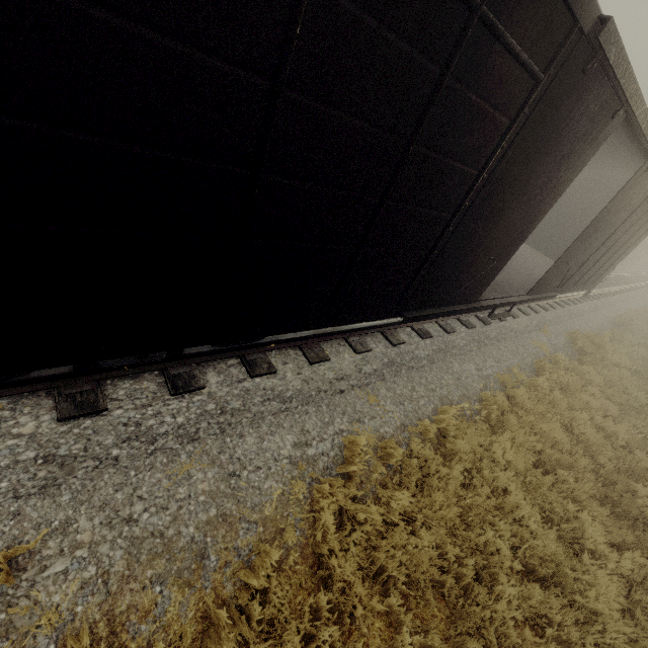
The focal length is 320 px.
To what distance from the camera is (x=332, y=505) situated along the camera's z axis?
11.8 ft

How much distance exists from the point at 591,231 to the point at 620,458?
16.8 feet

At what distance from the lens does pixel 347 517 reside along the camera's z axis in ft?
13.4

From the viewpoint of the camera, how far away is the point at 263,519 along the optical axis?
136 inches

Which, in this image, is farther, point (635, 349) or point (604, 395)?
point (635, 349)

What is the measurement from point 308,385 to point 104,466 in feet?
8.50

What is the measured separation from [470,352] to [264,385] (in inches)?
216

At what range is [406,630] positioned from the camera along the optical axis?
3289mm

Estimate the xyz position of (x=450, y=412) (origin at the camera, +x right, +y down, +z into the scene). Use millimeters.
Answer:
(2208, 1552, 5676)

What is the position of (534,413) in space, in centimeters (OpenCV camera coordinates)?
(445, 190, 687)

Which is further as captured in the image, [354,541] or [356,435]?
[356,435]

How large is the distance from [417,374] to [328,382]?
2157mm

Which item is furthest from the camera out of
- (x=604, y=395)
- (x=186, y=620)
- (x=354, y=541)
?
(x=604, y=395)

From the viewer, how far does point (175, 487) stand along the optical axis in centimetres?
325

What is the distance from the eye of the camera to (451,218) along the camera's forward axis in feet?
12.8

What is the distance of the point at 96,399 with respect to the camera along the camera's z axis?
11.2 ft

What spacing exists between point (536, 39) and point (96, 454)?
5.47 metres

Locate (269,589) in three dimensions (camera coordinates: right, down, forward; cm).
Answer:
(-54, 265, 322)

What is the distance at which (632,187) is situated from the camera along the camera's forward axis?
6941 millimetres

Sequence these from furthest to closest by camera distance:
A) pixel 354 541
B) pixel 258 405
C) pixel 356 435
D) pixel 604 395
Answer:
1. pixel 604 395
2. pixel 356 435
3. pixel 258 405
4. pixel 354 541

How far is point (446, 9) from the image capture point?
2.17 meters

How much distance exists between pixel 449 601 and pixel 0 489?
15.6 feet

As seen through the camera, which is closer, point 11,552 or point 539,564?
point 11,552
